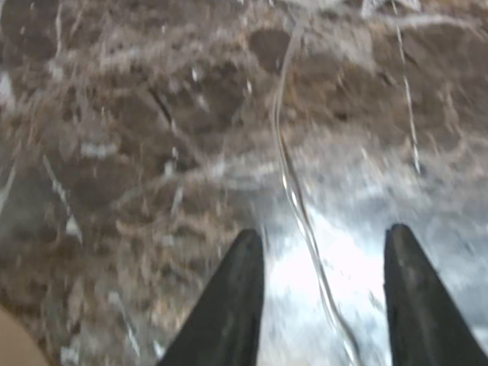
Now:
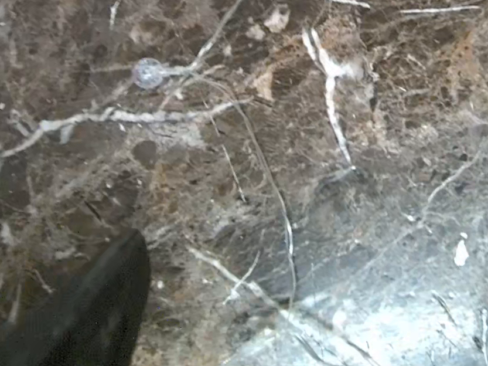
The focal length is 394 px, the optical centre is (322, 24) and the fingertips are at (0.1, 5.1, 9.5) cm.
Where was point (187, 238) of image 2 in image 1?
[309, 192]
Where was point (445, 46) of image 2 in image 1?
out of view
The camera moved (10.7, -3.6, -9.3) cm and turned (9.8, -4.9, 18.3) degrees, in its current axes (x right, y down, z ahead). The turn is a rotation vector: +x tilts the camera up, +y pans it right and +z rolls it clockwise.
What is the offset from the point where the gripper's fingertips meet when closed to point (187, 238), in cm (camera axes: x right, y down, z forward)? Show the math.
In image 1: (309, 192)
Lens distortion: small
Without the rotation = (309, 192) rotated by (-9.8, 4.9, -18.3) degrees = (413, 269)
Disparity in x = 413 - 187 = 226 px
Pixels from centre = 413 - 322 = 91 px
Depth = (focal length * move right - pixels from centre * move ahead) / disparity = (394 * 10.7 - 91 * (-9.3)) / 226 = (4215.8 - (-846.3)) / 226 = 5062.1 / 226 = 22.4 cm
Right of the camera ≈ -7.7 cm
Down from the camera ≈ 11.4 cm
Offset = (right, down, depth) - fingertips = (-7.7, 11.4, 22.4) - (0.1, 5.1, 9.5) = (-7.8, 6.3, 12.9) cm
Would the fingertips close on that exact spot? no
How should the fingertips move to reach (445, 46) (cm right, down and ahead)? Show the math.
In image 1: out of view, so can't triangulate
Depth by eye ≈ 20.5 cm
Right of the camera = (x - centre x) * depth / focal length = (445 - 322) * 20.5 / 394 = 6.4 cm
Down from the camera = (y - centre y) * depth / focal length = (46 - 24) * 20.5 / 394 = 1.1 cm
Offset = (right, down, depth) - fingertips = (6.4, 1.1, 20.5) - (0.1, 5.1, 9.5) = (6.3, -4.0, 11.0) cm
Would the fingertips close on that exact spot? no
